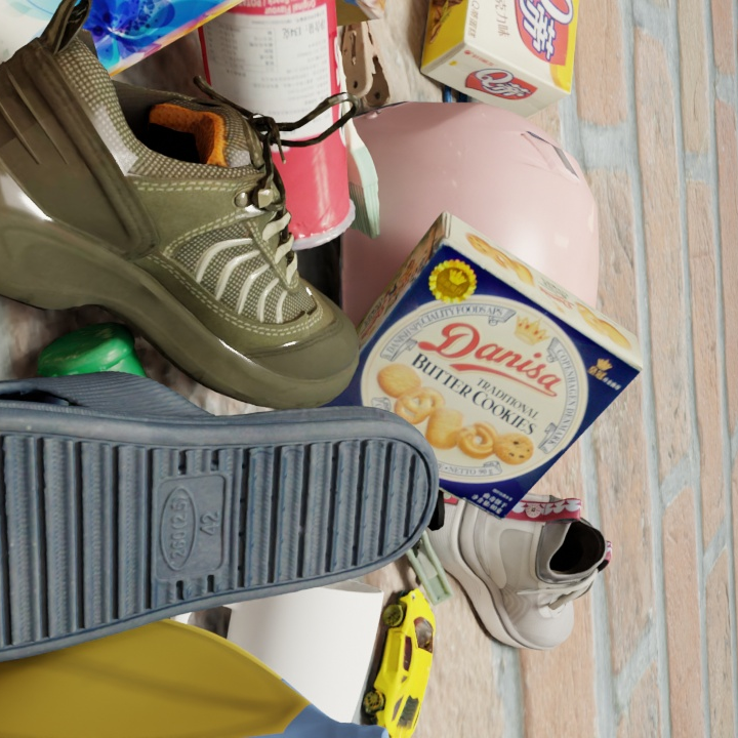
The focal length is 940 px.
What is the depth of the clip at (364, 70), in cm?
64.2
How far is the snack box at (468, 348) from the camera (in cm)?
56.8
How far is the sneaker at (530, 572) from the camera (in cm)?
78.9
